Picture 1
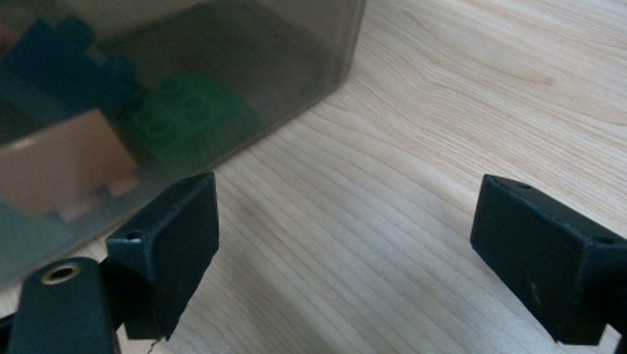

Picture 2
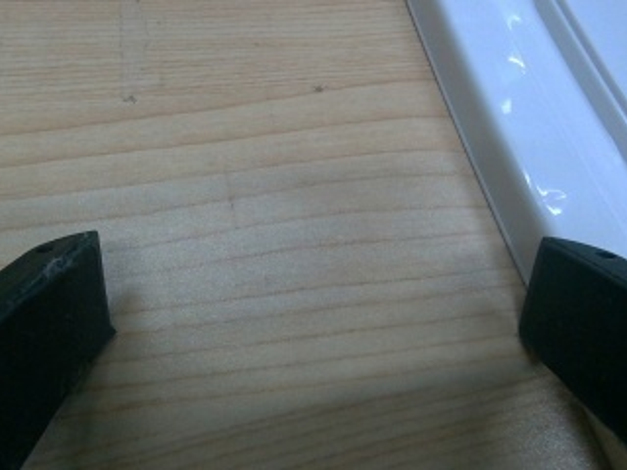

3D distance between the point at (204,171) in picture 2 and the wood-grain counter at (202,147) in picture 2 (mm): 8
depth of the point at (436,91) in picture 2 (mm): 131
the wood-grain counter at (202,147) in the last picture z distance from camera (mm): 115
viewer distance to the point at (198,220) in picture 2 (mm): 106
